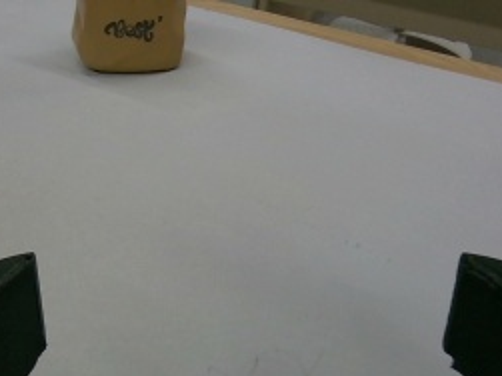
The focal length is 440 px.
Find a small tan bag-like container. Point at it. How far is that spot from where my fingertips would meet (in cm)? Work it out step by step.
Where the fingertips would meet: at (237, 273), depth ~ 11.2 cm
Small tan bag-like container: at (125, 31), depth ~ 28.6 cm
Forward = object depth - fingertip depth = 28.6 - 11.2 = 17.4 cm
Right of the fingertips ~ -6.0 cm
Down from the fingertips ~ -14.8 cm
Distance = sqrt(forward**2 + right**2 + down**2) = sqrt(17.4**2 + (-6.0)**2 + (-14.8)**2) = 23.6 cm
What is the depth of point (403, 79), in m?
0.33
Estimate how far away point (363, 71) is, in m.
0.34
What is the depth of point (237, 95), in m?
0.30
